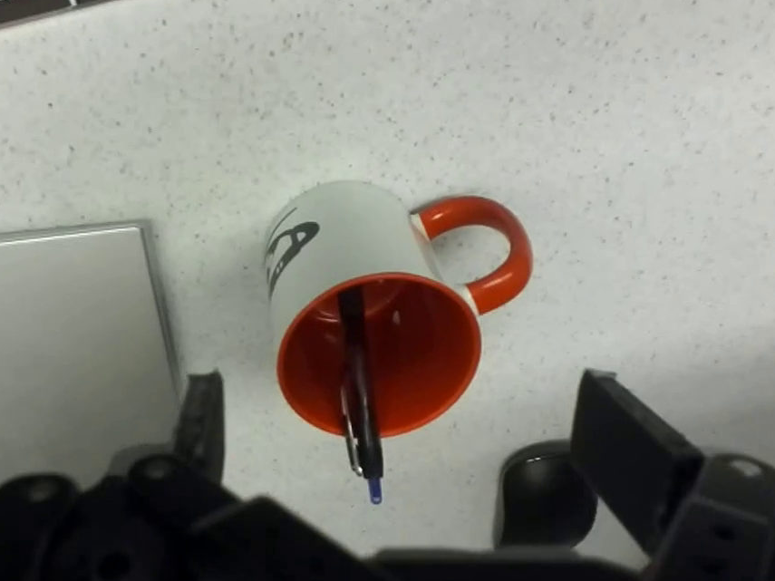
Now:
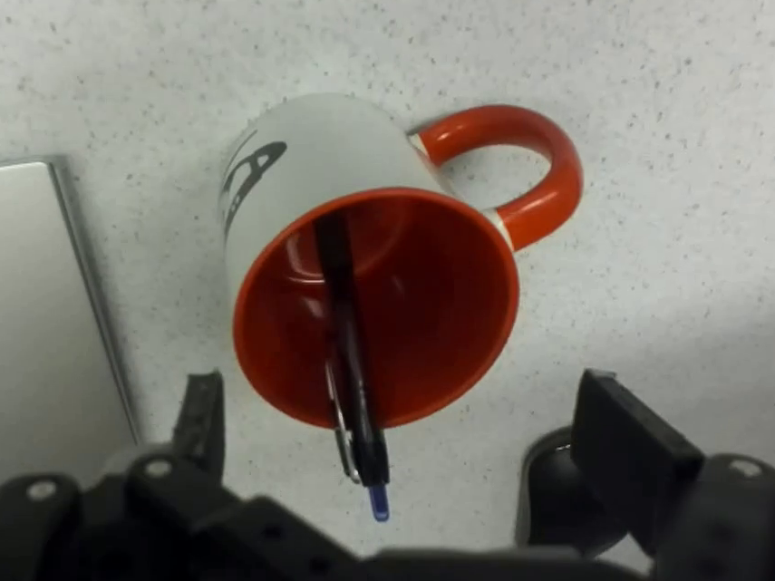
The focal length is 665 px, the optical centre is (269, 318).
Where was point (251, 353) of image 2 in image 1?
[288, 380]
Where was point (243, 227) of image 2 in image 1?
[285, 287]
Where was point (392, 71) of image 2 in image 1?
[401, 165]
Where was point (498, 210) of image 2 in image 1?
[467, 286]
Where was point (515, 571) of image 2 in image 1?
on the gripper
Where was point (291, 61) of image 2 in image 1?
[324, 156]
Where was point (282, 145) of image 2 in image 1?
[315, 225]
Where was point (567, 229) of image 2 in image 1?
[535, 288]
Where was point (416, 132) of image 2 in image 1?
[417, 212]
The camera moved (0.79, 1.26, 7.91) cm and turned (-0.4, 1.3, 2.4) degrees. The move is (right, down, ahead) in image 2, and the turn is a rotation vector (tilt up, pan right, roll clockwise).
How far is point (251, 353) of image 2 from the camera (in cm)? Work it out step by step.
Same point in image 1: (288, 380)
Lens distortion: small
With the camera's turn undone = (288, 380) rotated by (0.4, -1.3, -2.4) degrees = (275, 375)
Disparity in x = 275 - 251 = 24 px
Pixels from centre = 275 - 269 = 6 px
Depth = (focal length * move right - pixels from centre * move ahead) / disparity = (665 * 0.79 - 6 * 7.91) / 24 = (525.35 - 47.46) / 24 = 477.89 / 24 = 19.9 cm
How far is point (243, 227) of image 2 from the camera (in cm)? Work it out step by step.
Same point in image 1: (285, 287)
Lens distortion: small
With the camera's turn undone = (285, 287) rotated by (0.4, -1.3, -2.4) degrees = (269, 282)
Disparity in y = 282 - 227 = 55 px
Pixels from centre = 282 - 318 = -36 px
Depth = (focal length * move down - pixels from centre * move ahead) / disparity = (665 * 1.26 - (-36) * 7.91) / 55 = (837.9 - (-284.76)) / 55 = 1122.66 / 55 = 20.4 cm
